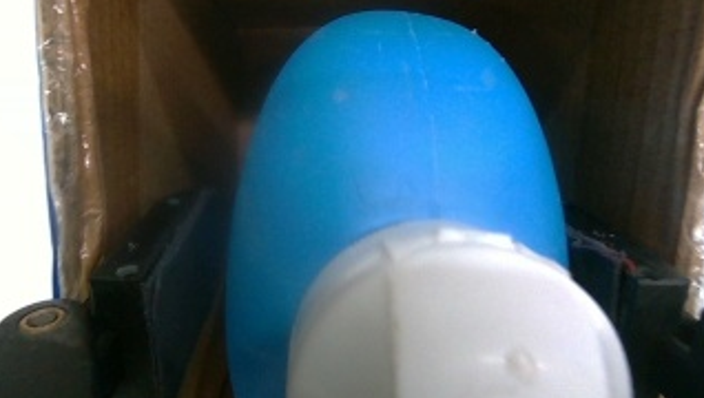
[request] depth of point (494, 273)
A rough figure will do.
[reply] 6 cm
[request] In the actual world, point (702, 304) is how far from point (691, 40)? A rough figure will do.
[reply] 4 cm
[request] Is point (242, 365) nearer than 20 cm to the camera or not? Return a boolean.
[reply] True
